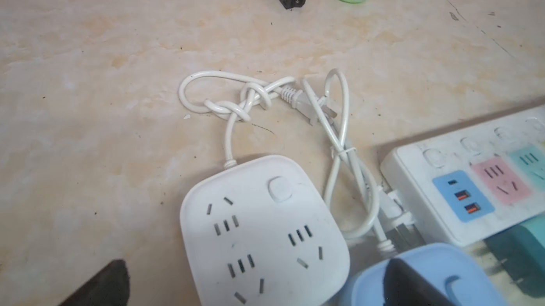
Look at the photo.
Measured horizontally, which is nearer the left border of the photo: the blue square socket at (361, 303) or the white square socket at (260, 246)?
a. the white square socket
b. the blue square socket
Answer:
a. the white square socket
If the camera image were flipped horizontally, on which side of the white square socket at (260, 246) would the blue square socket at (361, 303) appear, right or left?
a. left
b. right
Answer:
a. left
